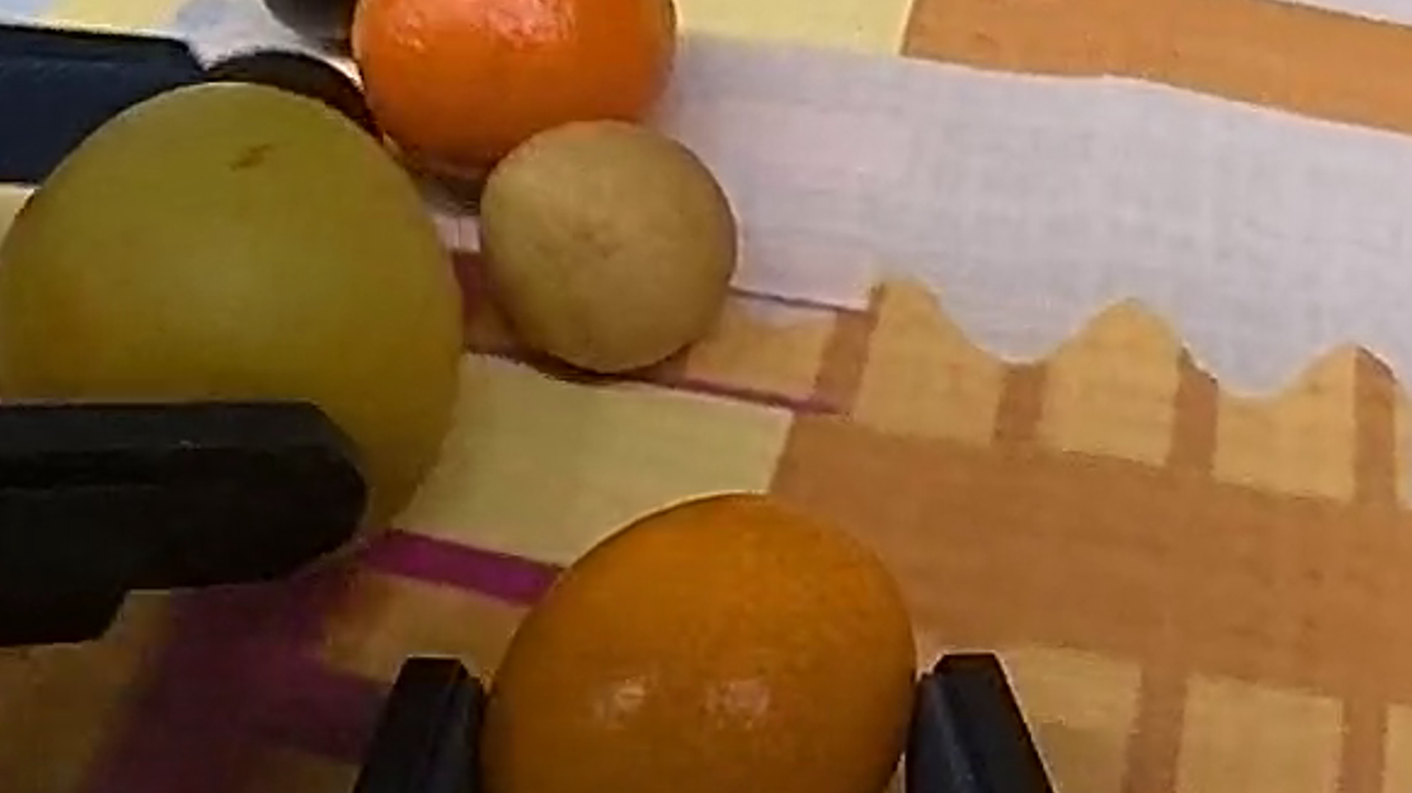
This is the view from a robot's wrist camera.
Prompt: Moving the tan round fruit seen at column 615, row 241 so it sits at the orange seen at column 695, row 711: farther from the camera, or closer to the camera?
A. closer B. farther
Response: A.

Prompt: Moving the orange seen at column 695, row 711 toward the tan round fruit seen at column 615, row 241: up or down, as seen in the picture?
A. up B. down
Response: A.

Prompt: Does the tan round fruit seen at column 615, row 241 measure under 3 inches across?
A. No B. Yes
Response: B.

